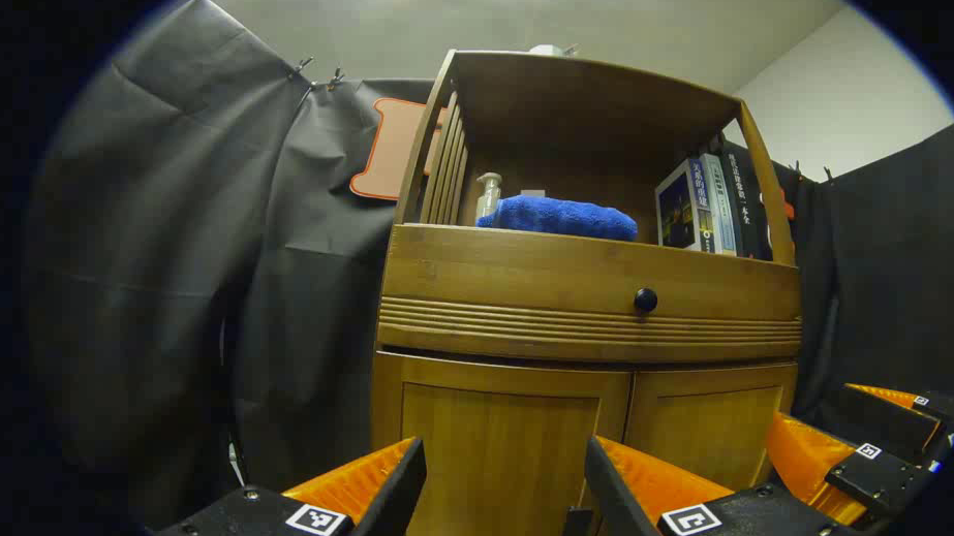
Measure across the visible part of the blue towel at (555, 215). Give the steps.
Real size: about 17.3 cm
Opposite edges: (497, 210), (636, 224)
Size in pixels = sqrt((636 - 497)^2 + (224 - 210)^2) = 140 px
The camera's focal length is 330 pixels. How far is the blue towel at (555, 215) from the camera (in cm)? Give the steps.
Depth = focal length * real size / size in pixels = 330 * 17.3 / 140 = 40.8 cm
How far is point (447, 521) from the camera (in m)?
0.30
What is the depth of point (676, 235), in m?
0.56
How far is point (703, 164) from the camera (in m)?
0.52
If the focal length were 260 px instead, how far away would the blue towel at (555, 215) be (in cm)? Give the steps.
Depth = focal length * real size / size in pixels = 260 * 17.3 / 140 = 32.1 cm
